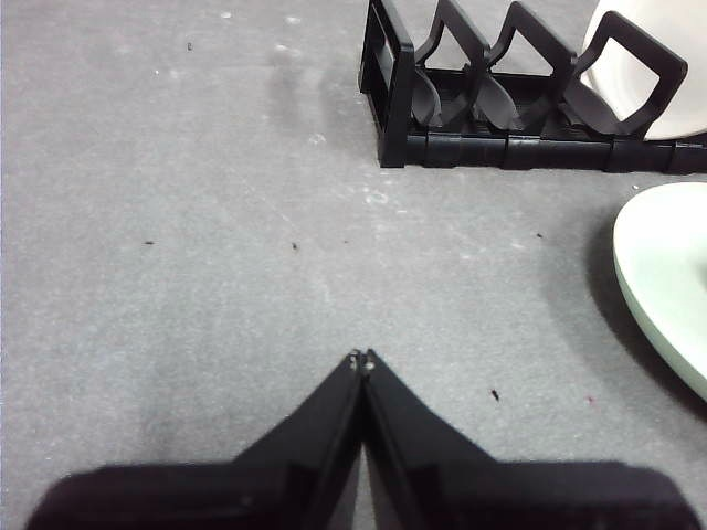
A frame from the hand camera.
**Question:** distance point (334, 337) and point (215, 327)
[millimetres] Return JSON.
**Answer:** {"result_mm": 53}

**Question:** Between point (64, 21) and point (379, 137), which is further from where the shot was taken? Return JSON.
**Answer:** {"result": "point (64, 21)"}

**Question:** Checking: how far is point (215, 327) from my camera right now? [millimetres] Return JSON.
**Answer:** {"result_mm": 226}

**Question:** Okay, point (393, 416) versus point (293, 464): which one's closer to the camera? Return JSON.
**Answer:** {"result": "point (293, 464)"}

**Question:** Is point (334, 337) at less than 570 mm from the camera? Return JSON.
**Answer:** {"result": true}

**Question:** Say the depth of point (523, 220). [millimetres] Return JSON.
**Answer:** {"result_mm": 311}

